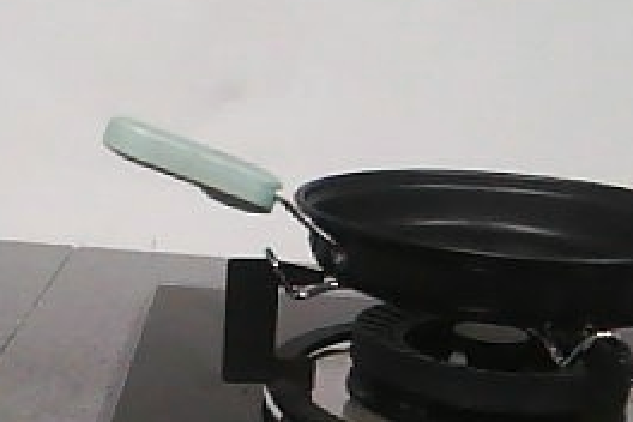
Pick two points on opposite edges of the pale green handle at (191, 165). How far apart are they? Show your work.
True span ~ 6.4 cm
Edges: (107, 132), (275, 198)
Apparent span = sqrt((275 - 107)**2 + (198 - 132)**2) = 180 px
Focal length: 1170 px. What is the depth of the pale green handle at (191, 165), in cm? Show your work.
Distance = focal length * true span / apparent span = 1170 * 6.4 / 180 = 41.6 cm
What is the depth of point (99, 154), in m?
0.720
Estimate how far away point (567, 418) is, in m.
0.420
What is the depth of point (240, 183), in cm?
41.5
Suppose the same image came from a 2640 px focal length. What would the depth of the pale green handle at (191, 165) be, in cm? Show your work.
Distance = focal length * true span / apparent span = 2640 * 6.4 / 180 = 93.9 cm
